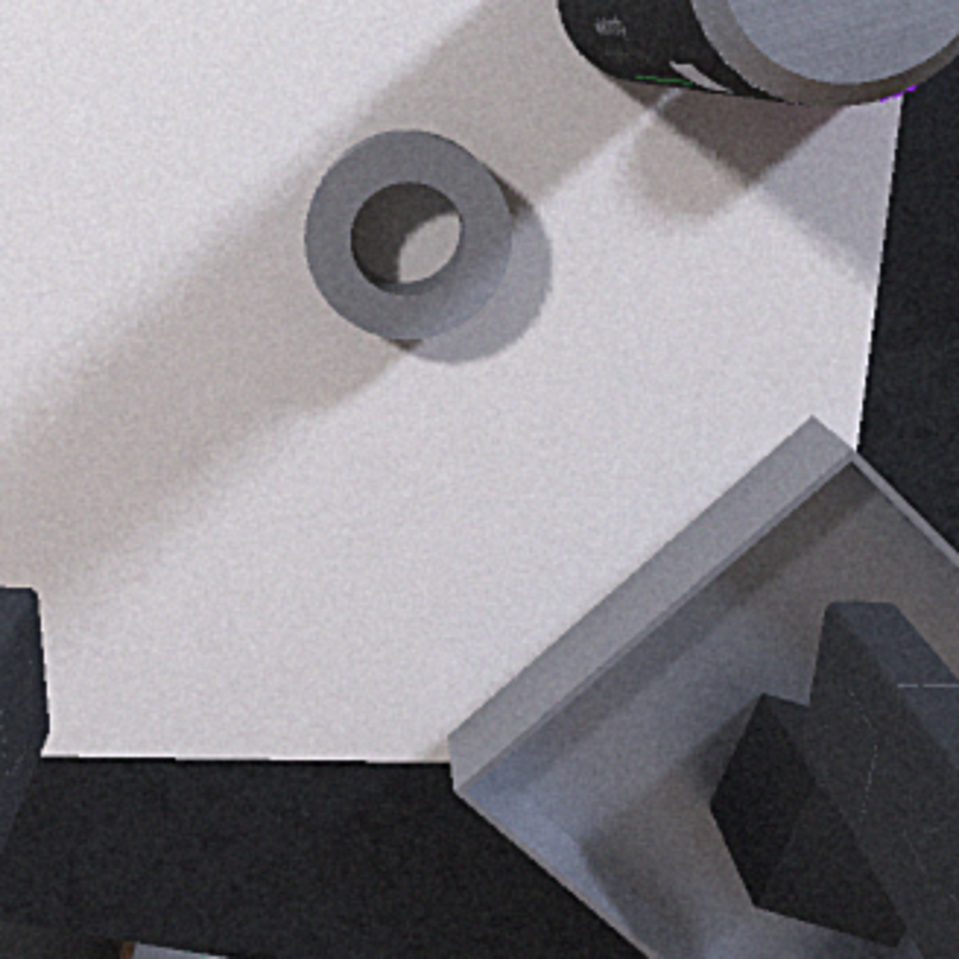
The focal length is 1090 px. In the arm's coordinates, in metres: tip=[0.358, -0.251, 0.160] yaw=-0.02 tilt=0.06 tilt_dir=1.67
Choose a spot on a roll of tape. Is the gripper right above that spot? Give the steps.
Roll of tape: at (437, 290)
Where the gripper would land: (392, 328)
Gap right in the image ≈ 0.012 m
Gap up in the image ≈ 0.011 m
Image right, in the arm's axes = (cos(yaw), sin(yaw)) = (cos(-0.02), sin(-0.02)) = (1.000, -0.020)
Image up, in the arm's axes = (-sin(yaw), cos(yaw)) = (0.020, 1.000)
Move = gap right × image right + gap up × image up = 0.012 × (1.000, -0.020) + 0.011 × (0.020, 1.000) = (0.012, 0.011) m
Goal = tip + move = (0.358, -0.251) + (0.012, 0.011) = (0.370, -0.240) m
Distance to move = √(0.012² + 0.011²) = 0.016 m
Lined up (within 0.02 m)? 0.016 < 0.02, so yes
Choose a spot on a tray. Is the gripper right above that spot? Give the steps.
Tray: at (697, 700)
Where the gripper would land: (392, 328)
Gap right in the image ≈ 0.103 m
Gap up in the image ≈ -0.127 m
Image right, in the arm's axes = (cos(yaw), sin(yaw)) = (cos(-0.02), sin(-0.02)) = (1.000, -0.020)
Image up, in the arm's axes = (-sin(yaw), cos(yaw)) = (0.020, 1.000)
Move = gap right × image right + gap up × image up = 0.103 × (1.000, -0.020) + (-0.127) × (0.020, 1.000) = (0.100, -0.129) m
Goal = tip + move = (0.358, -0.251) + (0.100, -0.129) = (0.458, -0.380) m
Distance to move = √(0.100² + (-0.129)²) = 0.163 m
Lined up (within 0.02 m)? 0.163 ≥ 0.02, so no
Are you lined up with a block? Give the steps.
Block: at (796, 834)
Where the gripper would land: (392, 328)
Gap right in the image ≈ 0.119 m
Gap up in the image ≈ -0.141 m
Image right, in the arm's axes = (cos(yaw), sin(yaw)) = (cos(-0.02), sin(-0.02)) = (1.000, -0.020)
Image up, in the arm's axes = (-sin(yaw), cos(yaw)) = (0.020, 1.000)
Move = gap right × image right + gap up × image up = 0.119 × (1.000, -0.020) + (-0.141) × (0.020, 1.000) = (0.116, -0.143) m
Goal = tip + move = (0.358, -0.251) + (0.116, -0.143) = (0.474, -0.394) m
Distance to move = √(0.116² + (-0.143)²) = 0.184 m
Lined up (within 0.02 m)? 0.184 ≥ 0.02, so no
